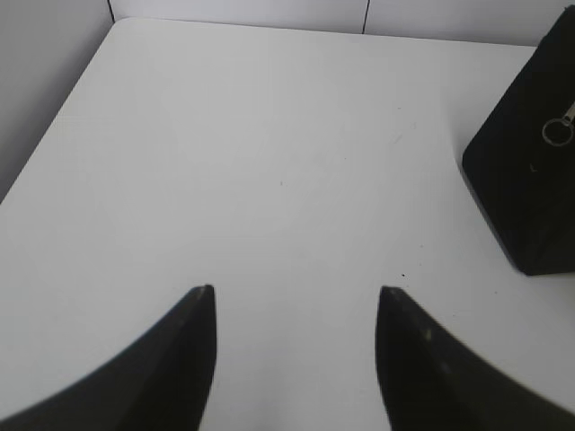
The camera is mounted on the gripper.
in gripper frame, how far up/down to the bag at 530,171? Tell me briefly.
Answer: It's 3.7 centimeters down in the gripper's frame.
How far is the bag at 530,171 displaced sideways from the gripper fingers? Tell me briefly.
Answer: 20.3 centimeters right to line up with the bag at 530,171.
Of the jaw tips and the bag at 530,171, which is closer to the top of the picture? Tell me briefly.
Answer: The bag at 530,171 is closer to the top edge than the jaw tips.
